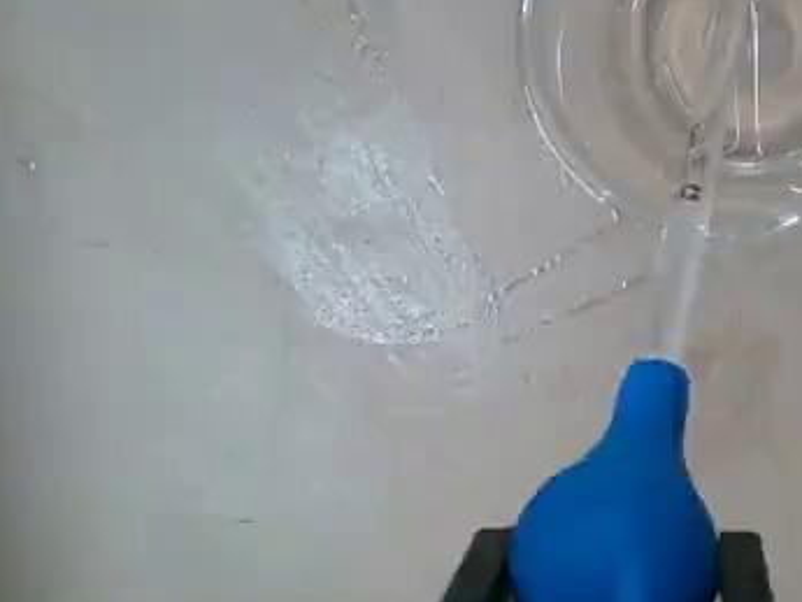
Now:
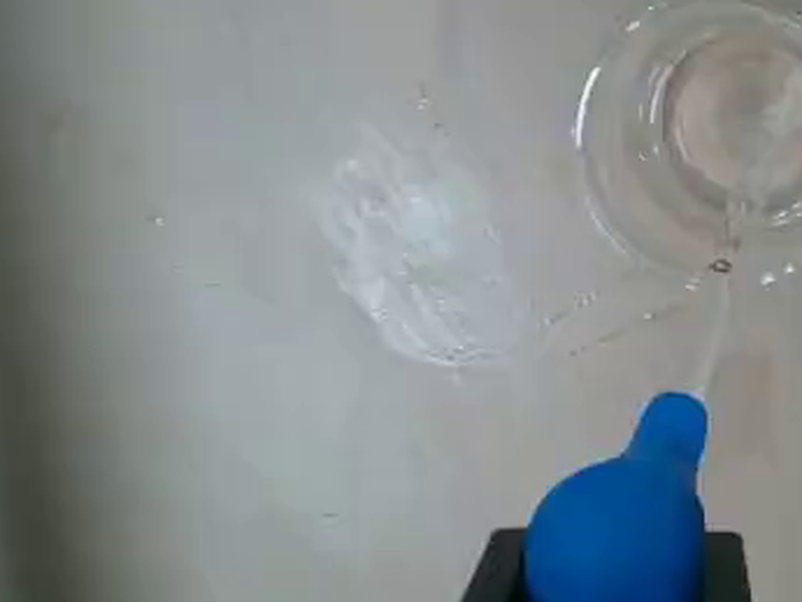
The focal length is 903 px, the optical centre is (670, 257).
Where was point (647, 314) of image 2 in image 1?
[625, 281]
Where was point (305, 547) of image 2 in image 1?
[220, 560]
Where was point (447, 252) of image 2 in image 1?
[381, 205]
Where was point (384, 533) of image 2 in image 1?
[313, 543]
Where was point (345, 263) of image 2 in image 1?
[258, 220]
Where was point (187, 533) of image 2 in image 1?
[80, 543]
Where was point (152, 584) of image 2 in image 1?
out of view
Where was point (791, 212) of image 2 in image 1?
out of view
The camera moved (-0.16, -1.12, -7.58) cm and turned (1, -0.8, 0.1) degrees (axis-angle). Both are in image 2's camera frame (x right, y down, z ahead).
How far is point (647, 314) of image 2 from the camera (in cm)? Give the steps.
In image 1: (625, 281)
Lens distortion: small
Corrected for the turn = (625, 281) rotated by (-1, 0.8, -0.1) degrees = (638, 297)
Parallax in y = 297 − 314 = -17 px
Pixels from centre = 297 − 257 = 40 px
Depth = (focal length × move down − pixels from centre × move ahead) ÷ parallax = (903 × (-1.12) − 40 × (-7.58)) ÷ (-17) = (-1011.36 − (-303.2)) ÷ (-17) = -708.16 ÷ (-17) = 41.7 cm
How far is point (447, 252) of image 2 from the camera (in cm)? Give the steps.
In image 1: (381, 205)
Lens distortion: small
Corrected for the turn = (381, 205) rotated by (-1, 0.8, -0.1) degrees = (395, 221)
Parallax in x = 395 − 447 = -52 px
Pixels from centre = 395 − 670 = -275 px
Depth = (focal length × move right − pixels from centre × move ahead) ÷ parallax = (903 × (-0.16) − (-275) × (-7.58)) ÷ (-52) = (-144.48 − 2084.5) ÷ (-52) = -2228.98 ÷ (-52) = 42.9 cm
